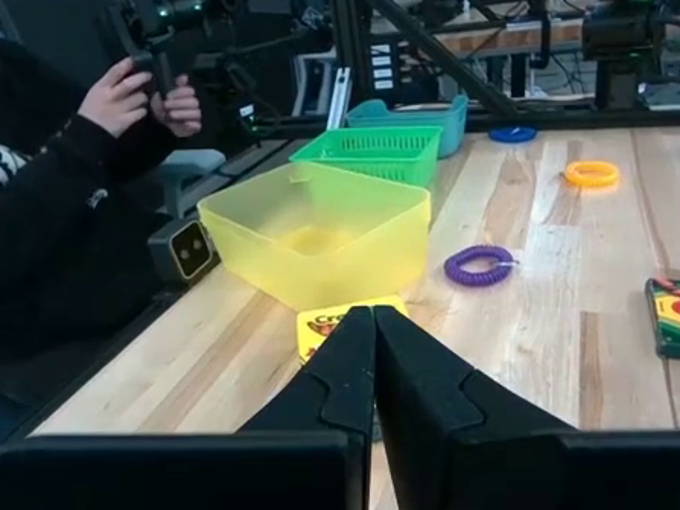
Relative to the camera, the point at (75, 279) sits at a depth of 65.2 centimeters.
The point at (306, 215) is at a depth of 51.4 centimeters.
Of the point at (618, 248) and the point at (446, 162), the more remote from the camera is the point at (446, 162).
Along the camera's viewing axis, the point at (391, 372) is 8.5 centimeters out.
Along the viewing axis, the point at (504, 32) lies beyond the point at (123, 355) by 115.7 centimeters.
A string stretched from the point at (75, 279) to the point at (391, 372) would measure 67.3 centimeters.
